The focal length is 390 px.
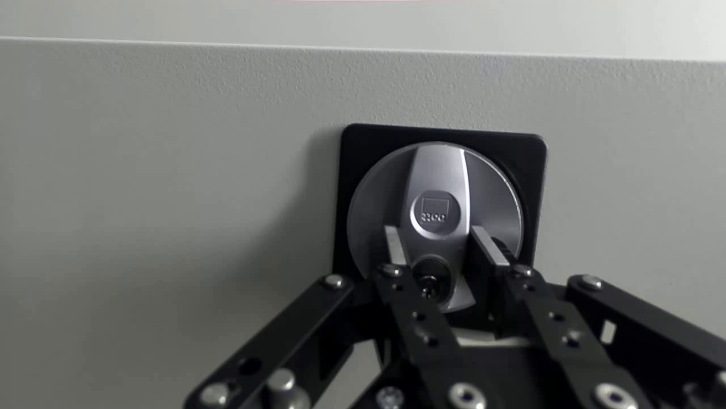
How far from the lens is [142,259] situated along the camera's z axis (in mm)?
219

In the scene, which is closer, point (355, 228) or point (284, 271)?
point (355, 228)

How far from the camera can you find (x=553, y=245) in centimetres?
19.6

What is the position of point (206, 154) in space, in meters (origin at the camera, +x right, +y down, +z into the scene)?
(-0.081, -0.026, 0.209)

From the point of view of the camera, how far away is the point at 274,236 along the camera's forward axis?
0.688ft

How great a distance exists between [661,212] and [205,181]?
0.234m

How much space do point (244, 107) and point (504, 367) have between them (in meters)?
0.172

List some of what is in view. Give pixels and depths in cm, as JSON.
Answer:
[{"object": "cabinet door", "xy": [169, 170], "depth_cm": 21.2}, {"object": "silver turn handle", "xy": [437, 218], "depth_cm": 17.0}, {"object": "black plate", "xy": [368, 139], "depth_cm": 18.7}, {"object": "keyhole", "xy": [431, 283], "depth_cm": 16.7}]

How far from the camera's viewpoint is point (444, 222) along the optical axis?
0.557 ft

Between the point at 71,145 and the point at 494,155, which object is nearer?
the point at 494,155

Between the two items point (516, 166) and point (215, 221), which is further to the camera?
point (215, 221)

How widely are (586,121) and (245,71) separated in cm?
17.2

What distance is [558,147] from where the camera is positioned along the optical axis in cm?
19.1

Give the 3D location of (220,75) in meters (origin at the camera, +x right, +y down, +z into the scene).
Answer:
(-0.071, -0.067, 0.202)

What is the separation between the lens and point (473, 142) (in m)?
0.184

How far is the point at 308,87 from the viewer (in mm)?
198

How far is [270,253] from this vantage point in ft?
0.692

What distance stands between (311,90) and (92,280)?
167 millimetres
